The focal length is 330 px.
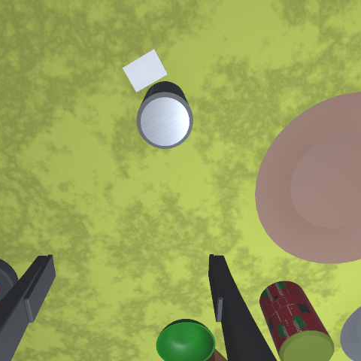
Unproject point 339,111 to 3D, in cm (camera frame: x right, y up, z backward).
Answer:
(20.3, 8.8, -43.2)

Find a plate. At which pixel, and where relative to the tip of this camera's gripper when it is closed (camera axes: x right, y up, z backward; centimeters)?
(339,179), offset (24.8, 4.2, -31.7)

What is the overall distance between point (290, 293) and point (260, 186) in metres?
0.177

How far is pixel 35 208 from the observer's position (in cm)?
47.6

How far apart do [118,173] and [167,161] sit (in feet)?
0.232

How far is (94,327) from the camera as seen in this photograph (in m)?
0.559

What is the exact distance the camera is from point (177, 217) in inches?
19.32

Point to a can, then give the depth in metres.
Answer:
(165, 115), 0.303 metres

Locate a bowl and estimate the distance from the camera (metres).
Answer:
(185,341), 0.573 metres

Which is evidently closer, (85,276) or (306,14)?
(306,14)

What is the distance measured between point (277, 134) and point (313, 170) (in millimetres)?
76

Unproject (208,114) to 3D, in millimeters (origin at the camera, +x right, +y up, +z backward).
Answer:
(36, 87, -438)

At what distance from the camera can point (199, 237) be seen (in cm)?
50.4

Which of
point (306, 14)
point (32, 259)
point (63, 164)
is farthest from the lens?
point (32, 259)

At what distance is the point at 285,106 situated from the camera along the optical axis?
1.441ft

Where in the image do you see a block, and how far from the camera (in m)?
(145, 70), 0.400 m

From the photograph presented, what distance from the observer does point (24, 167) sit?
45.4 centimetres

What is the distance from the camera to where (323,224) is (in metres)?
0.501

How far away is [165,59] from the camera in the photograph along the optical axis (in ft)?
1.351

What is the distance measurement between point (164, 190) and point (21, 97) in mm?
224
